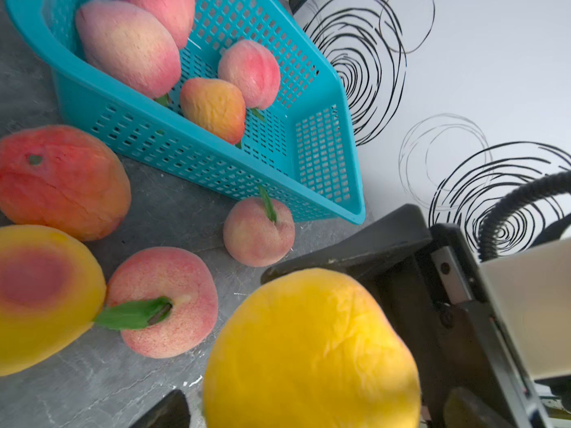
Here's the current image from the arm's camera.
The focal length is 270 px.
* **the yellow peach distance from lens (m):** 0.08
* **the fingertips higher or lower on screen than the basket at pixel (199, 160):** lower
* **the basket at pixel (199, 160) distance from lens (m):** 0.25
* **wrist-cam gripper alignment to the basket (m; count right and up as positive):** (-0.11, +0.04)
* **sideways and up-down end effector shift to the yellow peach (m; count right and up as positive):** (+0.00, +0.02)
